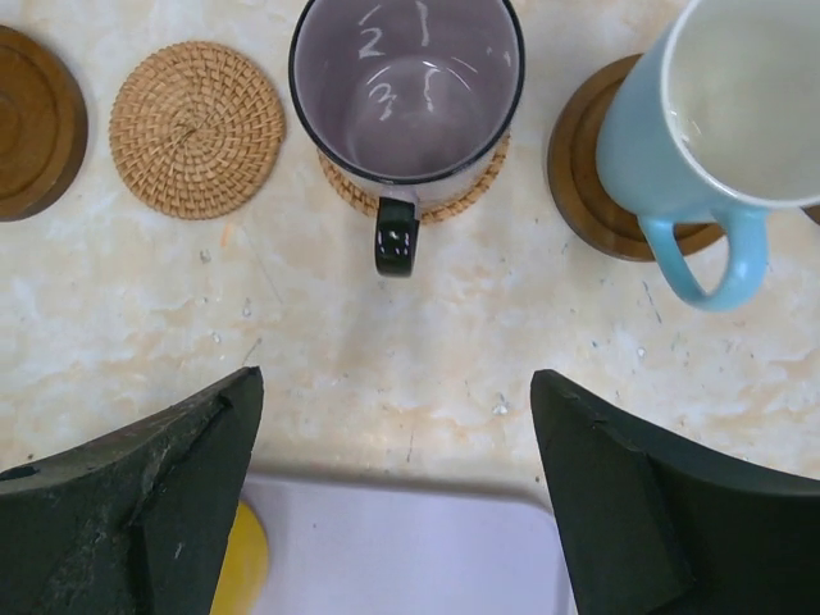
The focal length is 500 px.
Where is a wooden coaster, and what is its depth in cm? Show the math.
Pixel: (44, 121)
Edge pixels: (44, 48), (44, 208)
Size in the image = 208 - 48 = 160 px
Actual size: about 8.8 cm
Distance from the camera = focal length * actual size / size in the image = 500 * 8.8 / 160 = 27.5 cm
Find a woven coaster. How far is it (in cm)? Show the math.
Pixel: (197, 118)
Edge pixels: (156, 209), (235, 51)
Size in the image = sqrt((235 - 156)^2 + (209 - 51)^2) = 177 px
Actual size: about 9.8 cm
Distance from the camera = focal length * actual size / size in the image = 500 * 9.8 / 177 = 27.7 cm
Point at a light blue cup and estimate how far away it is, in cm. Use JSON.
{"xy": [710, 137], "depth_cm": 24.7}
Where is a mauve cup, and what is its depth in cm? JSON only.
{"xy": [405, 86], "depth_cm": 27.0}
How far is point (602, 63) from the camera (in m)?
0.271
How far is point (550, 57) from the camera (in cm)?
27.2
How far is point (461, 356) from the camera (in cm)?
28.1
